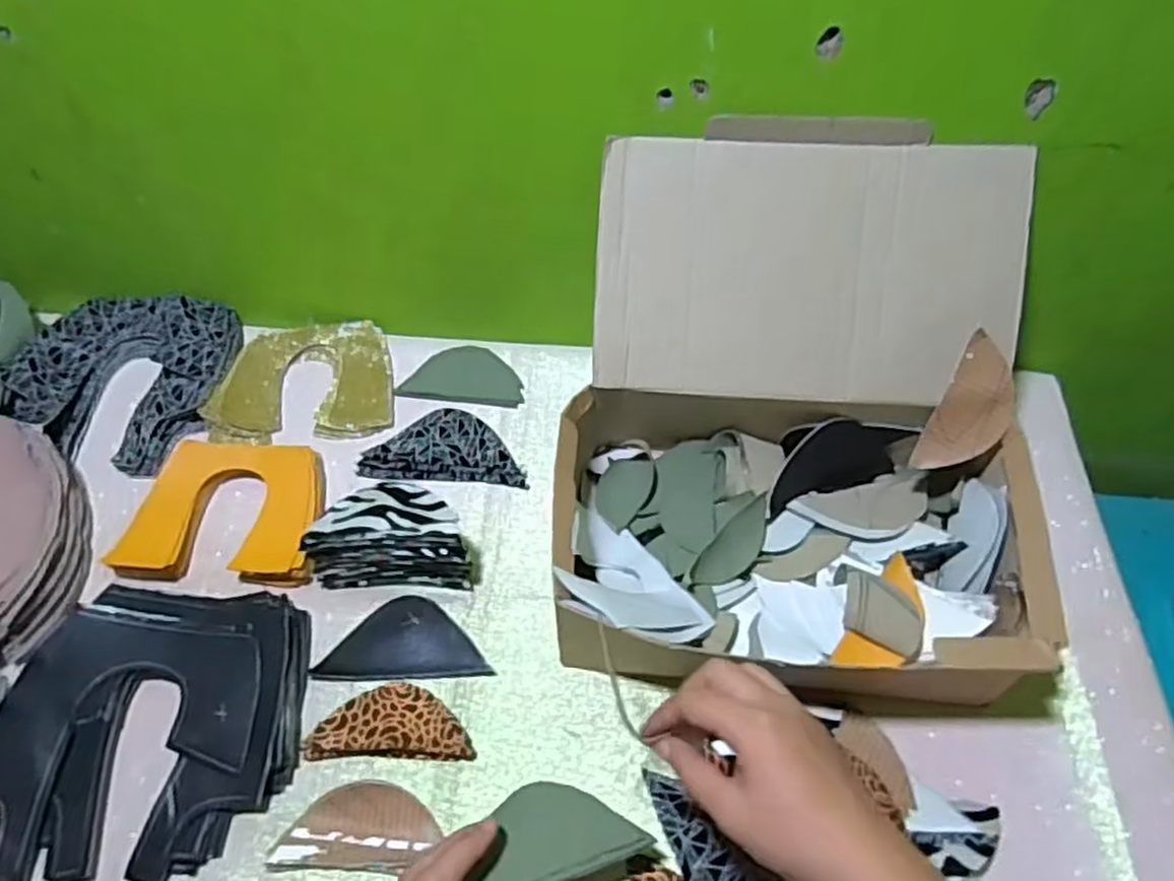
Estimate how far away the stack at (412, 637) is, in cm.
58.4
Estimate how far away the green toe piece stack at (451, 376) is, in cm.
74.3
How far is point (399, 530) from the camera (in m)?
0.567
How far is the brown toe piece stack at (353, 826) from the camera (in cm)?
50.7
